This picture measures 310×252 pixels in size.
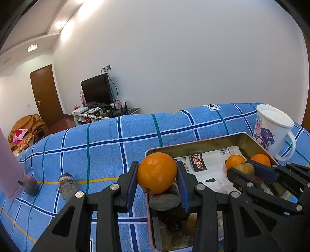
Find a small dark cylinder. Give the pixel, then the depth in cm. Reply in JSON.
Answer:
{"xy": [67, 185], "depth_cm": 14.3}

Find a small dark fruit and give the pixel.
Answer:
[29,184]

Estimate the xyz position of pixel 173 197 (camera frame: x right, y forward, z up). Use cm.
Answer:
(1.6, 9.7, -5.8)

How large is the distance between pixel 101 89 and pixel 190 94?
124.0 cm

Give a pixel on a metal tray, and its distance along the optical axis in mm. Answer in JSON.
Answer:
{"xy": [195, 146], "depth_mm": 197}

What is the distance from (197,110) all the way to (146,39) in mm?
1248

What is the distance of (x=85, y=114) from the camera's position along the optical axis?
1.693 metres

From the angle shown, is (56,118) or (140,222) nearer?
(140,222)

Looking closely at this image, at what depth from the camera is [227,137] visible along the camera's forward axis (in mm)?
196

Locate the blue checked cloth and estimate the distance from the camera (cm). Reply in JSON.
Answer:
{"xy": [116, 139], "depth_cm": 23.3}

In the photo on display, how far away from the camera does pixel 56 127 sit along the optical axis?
2705mm

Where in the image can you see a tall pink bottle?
[8, 170]

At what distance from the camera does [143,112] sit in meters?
1.548

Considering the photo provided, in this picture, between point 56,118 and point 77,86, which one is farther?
point 56,118

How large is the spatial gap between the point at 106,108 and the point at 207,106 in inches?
60.84

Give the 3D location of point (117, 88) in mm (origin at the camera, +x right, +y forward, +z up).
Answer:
(-544, 1557, 638)

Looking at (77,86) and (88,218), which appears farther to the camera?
(77,86)

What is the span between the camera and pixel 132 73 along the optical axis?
1323 mm

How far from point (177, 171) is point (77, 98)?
307.9cm

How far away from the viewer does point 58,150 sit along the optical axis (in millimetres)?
215

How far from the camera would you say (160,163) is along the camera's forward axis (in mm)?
100

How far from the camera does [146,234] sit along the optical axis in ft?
0.358
